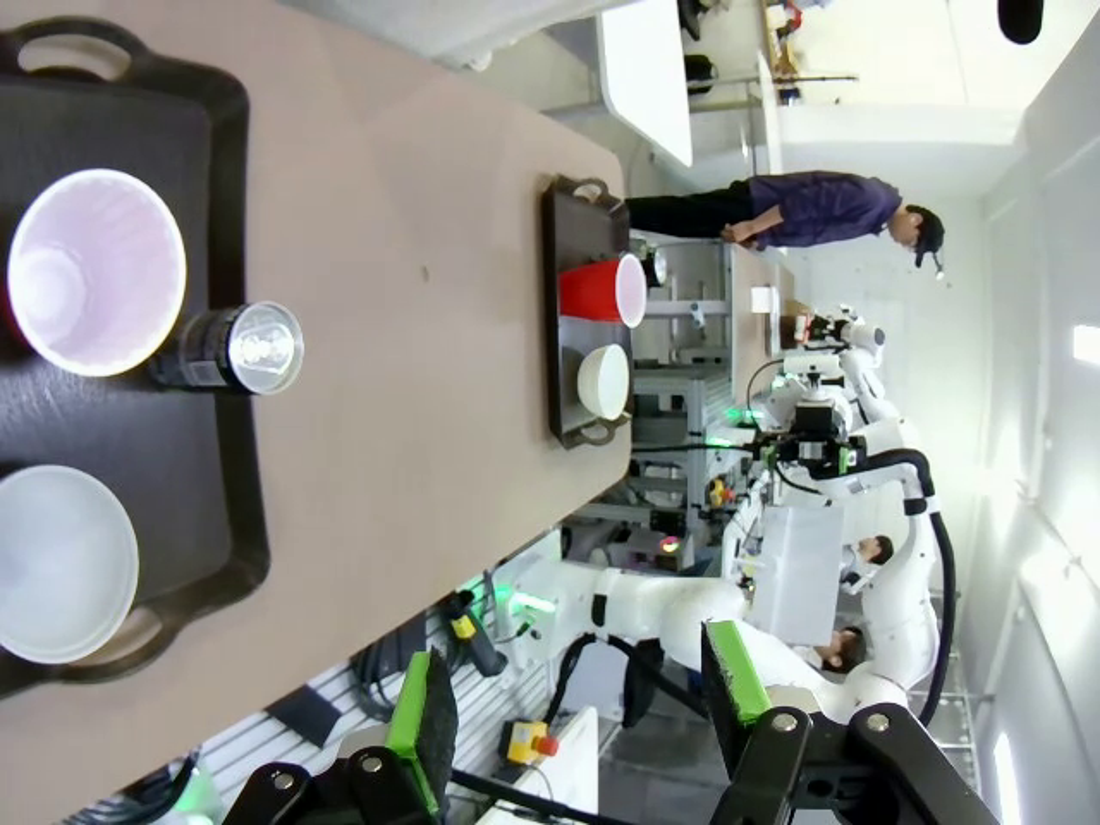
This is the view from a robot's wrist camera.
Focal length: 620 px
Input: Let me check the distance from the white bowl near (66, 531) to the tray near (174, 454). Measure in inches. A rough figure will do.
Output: 4
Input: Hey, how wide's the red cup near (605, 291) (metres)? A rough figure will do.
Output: 0.09
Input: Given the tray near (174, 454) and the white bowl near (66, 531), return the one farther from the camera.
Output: tray
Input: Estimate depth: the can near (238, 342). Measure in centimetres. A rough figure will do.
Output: 36
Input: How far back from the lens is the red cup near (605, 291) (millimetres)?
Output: 941
